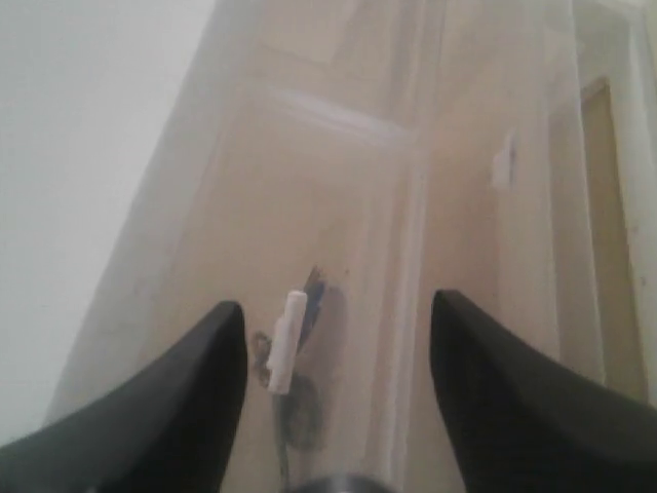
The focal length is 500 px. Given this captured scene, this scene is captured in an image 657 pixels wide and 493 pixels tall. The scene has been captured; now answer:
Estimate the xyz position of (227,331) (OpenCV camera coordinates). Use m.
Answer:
(-0.022, 0.023, 0.110)

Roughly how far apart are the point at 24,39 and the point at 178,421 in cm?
41.0

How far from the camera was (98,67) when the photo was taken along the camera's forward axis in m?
0.402

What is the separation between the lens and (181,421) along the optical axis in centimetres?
8.1

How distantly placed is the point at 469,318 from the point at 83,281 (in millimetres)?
308

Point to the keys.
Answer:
(311, 301)

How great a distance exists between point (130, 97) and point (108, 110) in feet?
0.070

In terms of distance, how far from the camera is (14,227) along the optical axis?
341 mm

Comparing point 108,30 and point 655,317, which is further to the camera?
point 108,30

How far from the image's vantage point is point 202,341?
9.6cm

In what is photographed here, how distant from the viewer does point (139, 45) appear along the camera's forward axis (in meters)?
0.423

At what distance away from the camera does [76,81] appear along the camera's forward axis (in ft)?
1.286

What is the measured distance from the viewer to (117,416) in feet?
0.224

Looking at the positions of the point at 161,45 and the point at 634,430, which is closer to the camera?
the point at 634,430

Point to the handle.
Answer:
(284, 338)

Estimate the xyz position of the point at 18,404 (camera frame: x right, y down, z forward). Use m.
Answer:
(-0.184, 0.108, 0.306)

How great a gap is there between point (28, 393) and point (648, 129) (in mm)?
386

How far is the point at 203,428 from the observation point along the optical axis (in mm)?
98

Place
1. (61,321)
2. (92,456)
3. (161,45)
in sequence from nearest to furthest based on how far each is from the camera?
1. (92,456)
2. (61,321)
3. (161,45)
